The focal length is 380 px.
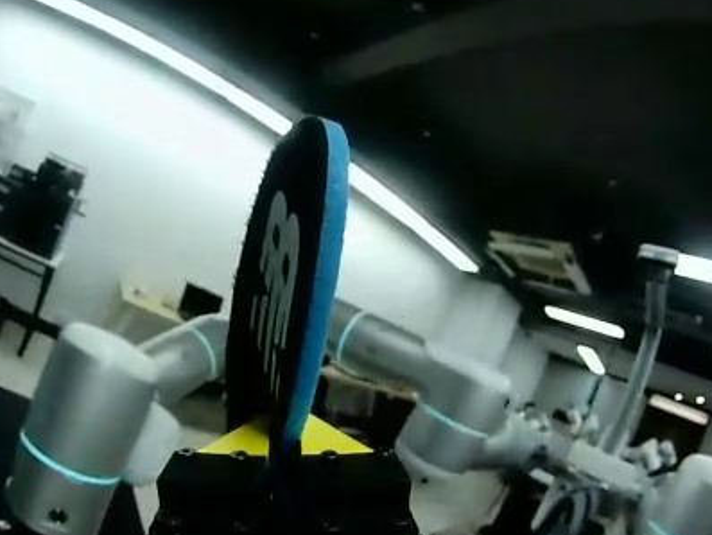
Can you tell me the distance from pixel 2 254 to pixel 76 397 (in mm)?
3071

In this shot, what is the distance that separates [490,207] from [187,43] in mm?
3645

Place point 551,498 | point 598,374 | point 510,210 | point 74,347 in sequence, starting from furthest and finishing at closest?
1. point 598,374
2. point 510,210
3. point 551,498
4. point 74,347

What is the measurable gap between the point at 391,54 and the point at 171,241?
2.22 m

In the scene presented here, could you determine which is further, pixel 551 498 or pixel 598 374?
pixel 598 374

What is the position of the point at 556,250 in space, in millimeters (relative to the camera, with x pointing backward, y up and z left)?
(-3217, 158, -1907)

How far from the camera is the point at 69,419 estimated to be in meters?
0.20

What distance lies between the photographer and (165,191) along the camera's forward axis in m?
2.73

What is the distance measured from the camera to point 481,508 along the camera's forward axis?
337.6cm

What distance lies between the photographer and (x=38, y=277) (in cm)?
219.4

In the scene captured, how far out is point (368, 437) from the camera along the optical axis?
3.75m

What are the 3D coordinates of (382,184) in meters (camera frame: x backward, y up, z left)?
(-3.371, 0.747, -0.255)

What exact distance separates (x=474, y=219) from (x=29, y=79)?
4.74m

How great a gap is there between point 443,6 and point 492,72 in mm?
883

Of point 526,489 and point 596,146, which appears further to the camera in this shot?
point 596,146

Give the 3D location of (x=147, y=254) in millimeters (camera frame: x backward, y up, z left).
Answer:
(-2716, 112, 1658)

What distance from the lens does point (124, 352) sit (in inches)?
9.83

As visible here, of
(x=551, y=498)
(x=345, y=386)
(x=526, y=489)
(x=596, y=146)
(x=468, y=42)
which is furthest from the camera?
(x=345, y=386)

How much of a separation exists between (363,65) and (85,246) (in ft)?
8.35

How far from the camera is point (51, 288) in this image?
2.28 metres

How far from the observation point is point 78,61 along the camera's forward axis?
2.08 m

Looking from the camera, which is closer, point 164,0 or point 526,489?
point 526,489

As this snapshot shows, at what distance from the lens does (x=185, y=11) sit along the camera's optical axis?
226.0cm
